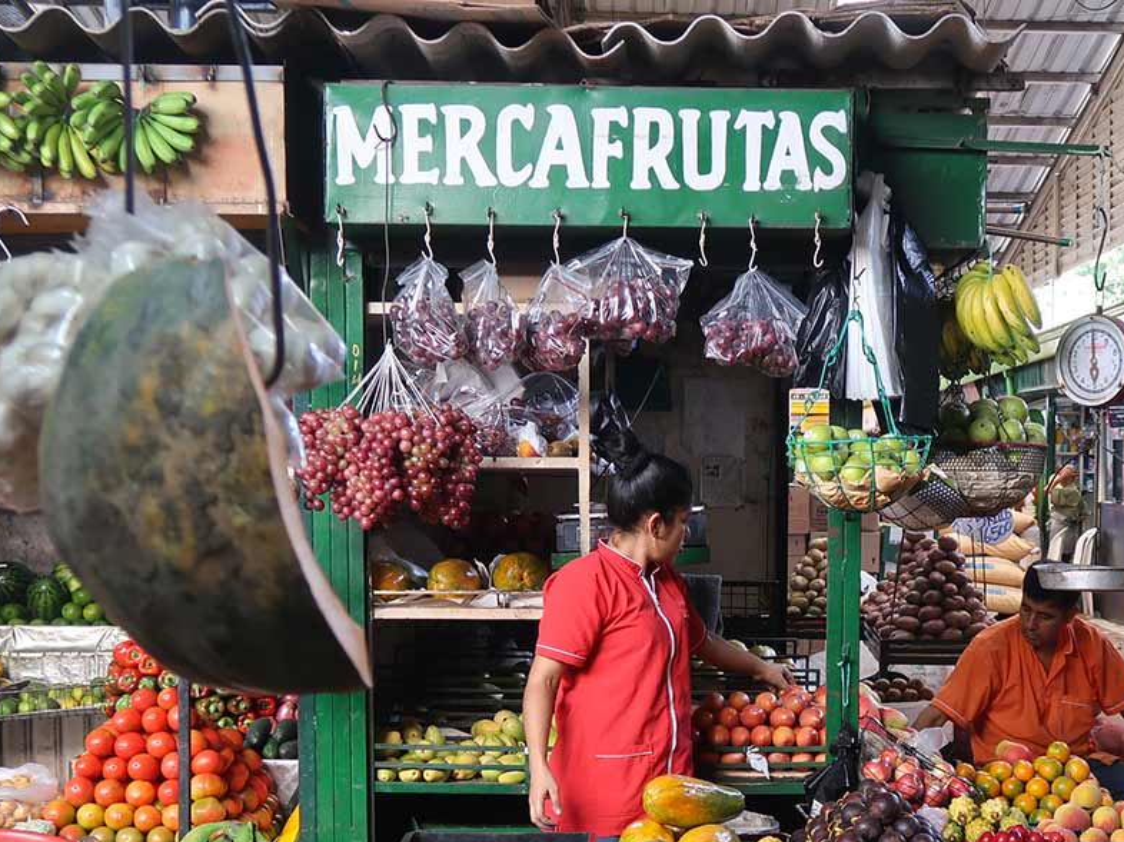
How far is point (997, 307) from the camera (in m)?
5.344
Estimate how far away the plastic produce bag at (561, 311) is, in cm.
496.5
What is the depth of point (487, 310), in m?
5.039
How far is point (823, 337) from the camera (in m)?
5.070
